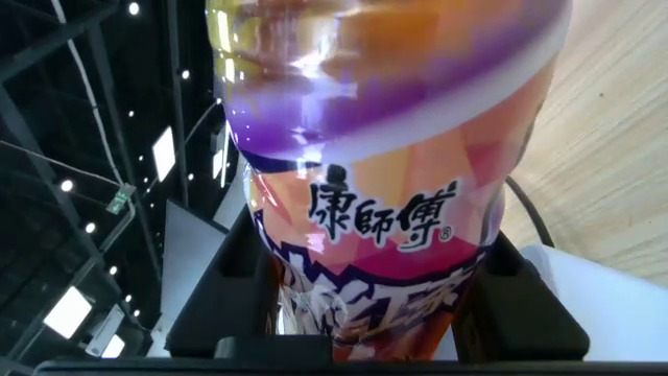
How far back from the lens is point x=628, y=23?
about 20.5 cm
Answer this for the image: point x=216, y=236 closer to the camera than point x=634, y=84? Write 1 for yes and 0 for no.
0
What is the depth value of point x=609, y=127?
about 19.1 cm
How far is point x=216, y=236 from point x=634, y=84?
about 66.3 cm
